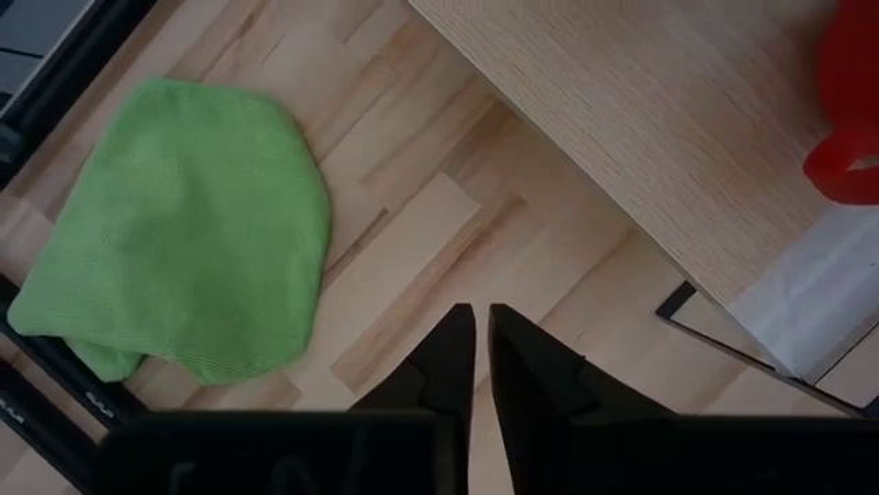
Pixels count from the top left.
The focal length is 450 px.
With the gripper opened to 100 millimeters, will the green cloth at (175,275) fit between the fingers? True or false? false
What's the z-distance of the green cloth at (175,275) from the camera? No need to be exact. 31 centimeters
